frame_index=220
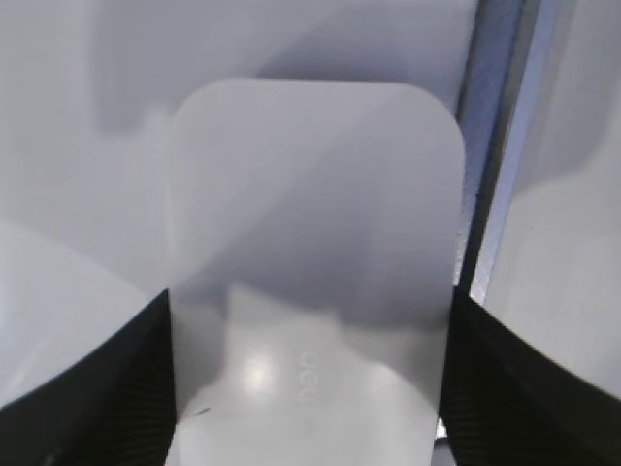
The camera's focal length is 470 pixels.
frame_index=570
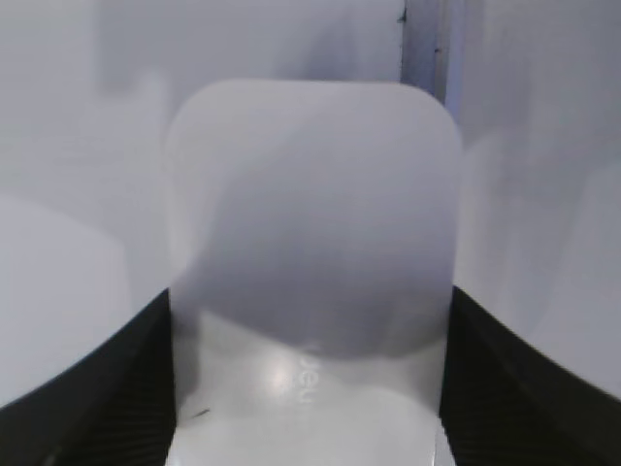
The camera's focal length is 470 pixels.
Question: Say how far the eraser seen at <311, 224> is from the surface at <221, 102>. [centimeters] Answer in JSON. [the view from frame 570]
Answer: {"value_cm": 3.1}

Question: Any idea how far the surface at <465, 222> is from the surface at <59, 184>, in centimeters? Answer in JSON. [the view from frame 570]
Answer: {"value_cm": 13.5}

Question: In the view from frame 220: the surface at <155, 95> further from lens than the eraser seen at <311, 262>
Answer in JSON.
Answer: {"value": true}

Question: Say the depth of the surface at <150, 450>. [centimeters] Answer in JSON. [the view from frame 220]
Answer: {"value_cm": 9.3}

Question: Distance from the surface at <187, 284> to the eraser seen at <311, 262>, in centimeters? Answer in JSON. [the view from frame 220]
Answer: {"value_cm": 2.7}

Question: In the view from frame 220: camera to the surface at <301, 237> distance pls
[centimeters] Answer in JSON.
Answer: {"value_cm": 10.2}

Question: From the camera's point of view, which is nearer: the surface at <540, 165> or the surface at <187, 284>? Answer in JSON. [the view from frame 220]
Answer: {"value": "surface at <187, 284>"}

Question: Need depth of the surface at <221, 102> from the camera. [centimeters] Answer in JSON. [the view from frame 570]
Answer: {"value_cm": 9.8}

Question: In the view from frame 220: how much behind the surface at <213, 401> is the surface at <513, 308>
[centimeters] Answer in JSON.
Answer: {"value_cm": 4.5}

